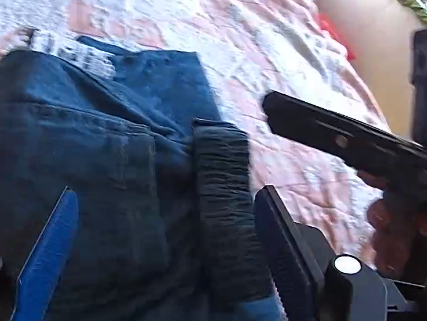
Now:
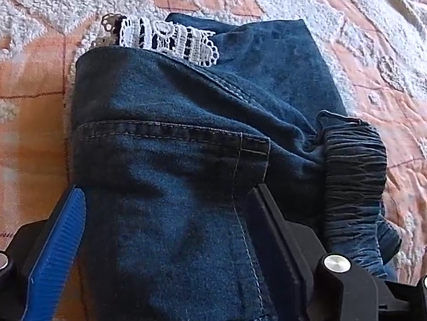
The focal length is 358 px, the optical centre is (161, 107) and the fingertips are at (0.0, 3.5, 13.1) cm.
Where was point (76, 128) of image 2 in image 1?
out of view
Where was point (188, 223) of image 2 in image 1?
[78, 202]
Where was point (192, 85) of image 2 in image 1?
[88, 87]
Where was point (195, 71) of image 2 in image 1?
[91, 78]
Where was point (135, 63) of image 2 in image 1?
[44, 63]
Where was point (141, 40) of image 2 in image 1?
[48, 50]
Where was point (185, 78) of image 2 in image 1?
[82, 81]
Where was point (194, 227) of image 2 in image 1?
[80, 201]
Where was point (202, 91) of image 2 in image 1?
[95, 93]
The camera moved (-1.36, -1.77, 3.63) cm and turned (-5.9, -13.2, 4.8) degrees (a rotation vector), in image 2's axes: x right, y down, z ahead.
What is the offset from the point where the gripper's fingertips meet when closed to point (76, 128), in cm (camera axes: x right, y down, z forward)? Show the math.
Match in image 1: out of view, so can't triangulate
Estimated depth ~ 16.3 cm
Right of the camera = (x - centre x) * depth / focal length = (76 - 161) * 16.3 / 358 = -3.9 cm
Down from the camera = (y - centre y) * depth / focal length = (128 - 107) * 16.3 / 358 = 1.0 cm
Offset = (right, down, depth) - fingertips = (-3.9, 1.0, 16.3) - (0.0, 3.5, 13.1) = (-3.9, -2.5, 3.2) cm
Would closing now pinch that exact spot? no
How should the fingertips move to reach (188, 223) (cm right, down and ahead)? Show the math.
Match in image 1: (78, 202)
Lens distortion: small
With the camera's turn undone = (78, 202) rotated by (5.9, 13.2, -4.8) degrees = (169, 165)
Shift in y = 165 - 223 = -58 px
Pixels from centre = 165 - 107 = 58 px
Depth = (focal length * move down - pixels from centre * move ahead) / shift = (358 * (-1.77) - 58 * 3.63) / (-58) = (-633.66 - 210.54) / (-58) = -844.2 / (-58) = 14.6 cm
Right of the camera ~ 1.1 cm
Down from the camera ~ 4.9 cm
Offset = (right, down, depth) - fingertips = (1.1, 4.9, 14.6) - (0.0, 3.5, 13.1) = (1.1, 1.4, 1.5) cm
Would closing now pinch that exact spot? no
